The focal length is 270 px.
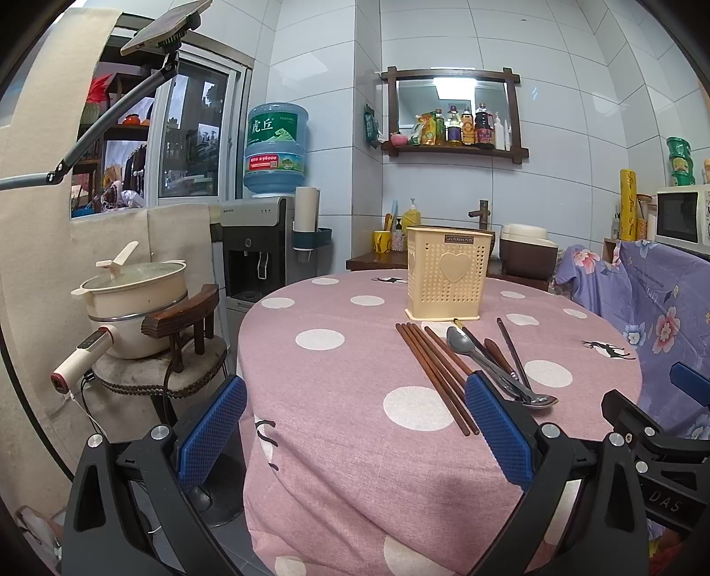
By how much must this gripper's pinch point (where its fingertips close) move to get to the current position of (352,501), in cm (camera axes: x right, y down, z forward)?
(-0.2, 11.5, 2.8)

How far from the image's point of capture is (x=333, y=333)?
0.403 metres

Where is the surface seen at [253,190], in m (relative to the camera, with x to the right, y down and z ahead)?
(-0.415, -0.434, 0.987)

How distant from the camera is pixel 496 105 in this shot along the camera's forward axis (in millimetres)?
1024

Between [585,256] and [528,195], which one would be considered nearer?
[585,256]

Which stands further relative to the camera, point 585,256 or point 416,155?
point 416,155

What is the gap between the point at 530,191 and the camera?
109.6 cm

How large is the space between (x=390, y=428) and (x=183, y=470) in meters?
0.188

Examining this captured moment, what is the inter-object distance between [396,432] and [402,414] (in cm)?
2.5

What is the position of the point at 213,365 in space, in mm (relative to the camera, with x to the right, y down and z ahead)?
(-307, 146, 518)

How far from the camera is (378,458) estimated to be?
0.180 meters

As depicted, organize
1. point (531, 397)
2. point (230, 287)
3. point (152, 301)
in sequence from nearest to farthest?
point (531, 397)
point (152, 301)
point (230, 287)

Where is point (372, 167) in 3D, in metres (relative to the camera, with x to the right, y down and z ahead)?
(0.082, -0.638, 1.225)

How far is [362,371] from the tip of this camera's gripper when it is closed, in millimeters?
181

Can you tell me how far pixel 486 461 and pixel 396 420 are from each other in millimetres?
88

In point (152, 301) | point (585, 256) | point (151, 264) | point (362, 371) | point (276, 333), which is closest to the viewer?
point (362, 371)

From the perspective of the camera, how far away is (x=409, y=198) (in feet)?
4.447

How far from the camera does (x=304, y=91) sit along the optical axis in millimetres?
1001

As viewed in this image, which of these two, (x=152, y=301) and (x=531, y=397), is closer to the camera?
(x=531, y=397)

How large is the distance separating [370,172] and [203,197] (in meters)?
0.774

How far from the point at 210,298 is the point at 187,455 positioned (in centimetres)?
53.8

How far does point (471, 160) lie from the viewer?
1.175 metres

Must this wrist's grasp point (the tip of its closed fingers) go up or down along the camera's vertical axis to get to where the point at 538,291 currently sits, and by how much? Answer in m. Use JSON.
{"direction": "up", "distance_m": 0.053}

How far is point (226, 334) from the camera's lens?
1.141 meters

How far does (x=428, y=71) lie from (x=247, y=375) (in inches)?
63.48

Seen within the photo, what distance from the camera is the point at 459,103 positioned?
3.598 feet

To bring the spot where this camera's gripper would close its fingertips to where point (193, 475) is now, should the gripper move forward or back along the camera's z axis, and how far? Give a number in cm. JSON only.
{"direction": "back", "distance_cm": 7.3}
